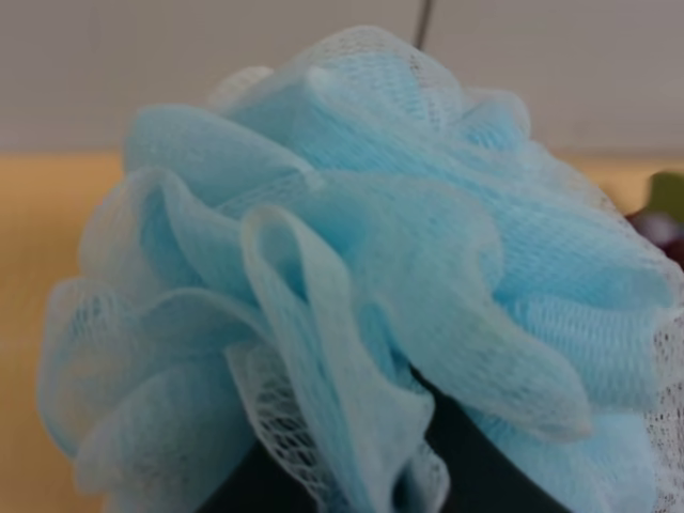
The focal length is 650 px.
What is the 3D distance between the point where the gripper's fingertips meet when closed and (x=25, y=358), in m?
0.217

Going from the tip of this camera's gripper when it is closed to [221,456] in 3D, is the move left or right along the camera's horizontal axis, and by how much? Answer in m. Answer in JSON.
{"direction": "left", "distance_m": 0.020}

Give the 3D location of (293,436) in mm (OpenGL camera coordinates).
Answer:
(-7, -24, -89)

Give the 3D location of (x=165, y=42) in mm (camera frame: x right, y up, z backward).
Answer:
(-86, 103, -313)

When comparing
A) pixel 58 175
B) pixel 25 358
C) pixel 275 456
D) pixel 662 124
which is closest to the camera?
pixel 275 456

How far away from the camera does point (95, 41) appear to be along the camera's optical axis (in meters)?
0.309

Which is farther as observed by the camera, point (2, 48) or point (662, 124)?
point (662, 124)

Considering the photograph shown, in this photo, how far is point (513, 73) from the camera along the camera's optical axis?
349 millimetres

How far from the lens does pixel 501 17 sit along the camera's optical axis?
314mm

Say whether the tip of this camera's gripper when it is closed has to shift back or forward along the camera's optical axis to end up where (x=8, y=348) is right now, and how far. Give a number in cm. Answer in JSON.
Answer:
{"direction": "forward", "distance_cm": 16.5}

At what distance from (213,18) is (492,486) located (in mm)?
277

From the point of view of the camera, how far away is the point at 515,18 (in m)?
0.316

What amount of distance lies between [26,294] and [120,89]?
0.114 m

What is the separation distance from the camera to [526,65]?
0.345 metres

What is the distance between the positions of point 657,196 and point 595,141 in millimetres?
70

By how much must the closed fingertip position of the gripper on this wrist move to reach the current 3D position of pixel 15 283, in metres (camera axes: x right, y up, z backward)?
(-0.155, 0.016, -0.181)

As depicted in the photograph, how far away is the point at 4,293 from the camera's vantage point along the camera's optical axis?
0.298 metres

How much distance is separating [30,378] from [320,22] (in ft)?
0.677

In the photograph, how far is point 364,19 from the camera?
1.020 feet

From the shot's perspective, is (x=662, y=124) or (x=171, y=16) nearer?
(x=171, y=16)

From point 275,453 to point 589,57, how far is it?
31.7cm

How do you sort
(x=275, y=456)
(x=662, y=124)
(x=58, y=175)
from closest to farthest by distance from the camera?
1. (x=275, y=456)
2. (x=58, y=175)
3. (x=662, y=124)

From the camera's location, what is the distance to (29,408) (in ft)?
0.899

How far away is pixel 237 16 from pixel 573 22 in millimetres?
162

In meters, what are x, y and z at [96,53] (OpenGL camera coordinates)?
(-0.119, 0.098, -0.316)

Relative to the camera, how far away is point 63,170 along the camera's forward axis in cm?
33.5

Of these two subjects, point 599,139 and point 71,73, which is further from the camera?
point 599,139
